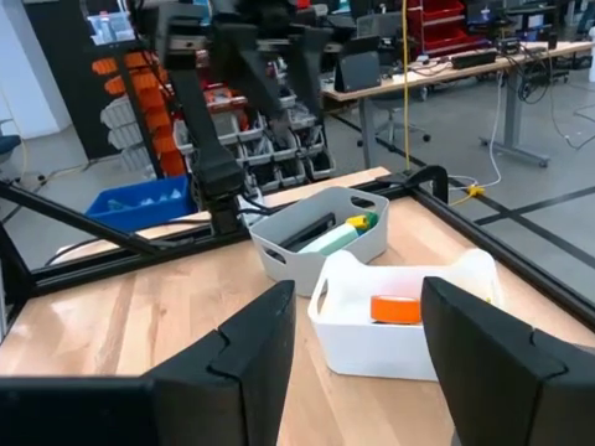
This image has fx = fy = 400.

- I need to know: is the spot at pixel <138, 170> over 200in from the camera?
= No
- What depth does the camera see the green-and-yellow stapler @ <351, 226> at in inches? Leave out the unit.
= 24.4
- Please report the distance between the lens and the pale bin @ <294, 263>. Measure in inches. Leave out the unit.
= 21.5
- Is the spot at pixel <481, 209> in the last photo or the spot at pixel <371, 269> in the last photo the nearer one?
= spot at pixel <371, 269> in the last photo
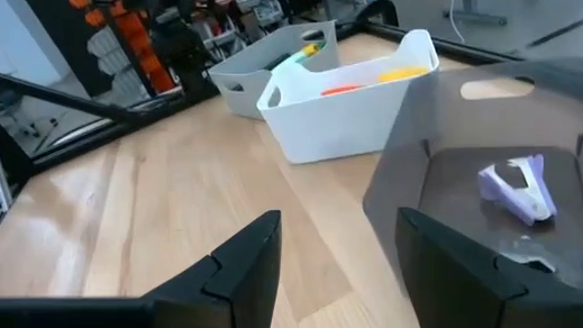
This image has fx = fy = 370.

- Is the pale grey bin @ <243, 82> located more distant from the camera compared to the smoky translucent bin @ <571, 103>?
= Yes
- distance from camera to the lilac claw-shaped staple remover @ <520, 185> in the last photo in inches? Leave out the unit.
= 10.5
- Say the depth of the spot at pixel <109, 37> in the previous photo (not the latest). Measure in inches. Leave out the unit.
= 100.0
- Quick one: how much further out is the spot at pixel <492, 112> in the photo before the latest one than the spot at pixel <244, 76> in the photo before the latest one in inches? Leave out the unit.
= 148.2
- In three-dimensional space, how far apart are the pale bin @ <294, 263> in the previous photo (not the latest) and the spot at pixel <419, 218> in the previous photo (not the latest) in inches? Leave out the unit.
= 11.3
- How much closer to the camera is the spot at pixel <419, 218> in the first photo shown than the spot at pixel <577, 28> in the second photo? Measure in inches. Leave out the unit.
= 58.1
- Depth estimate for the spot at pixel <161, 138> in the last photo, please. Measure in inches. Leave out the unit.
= 25.5
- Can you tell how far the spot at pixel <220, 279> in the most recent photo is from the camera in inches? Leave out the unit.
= 2.5
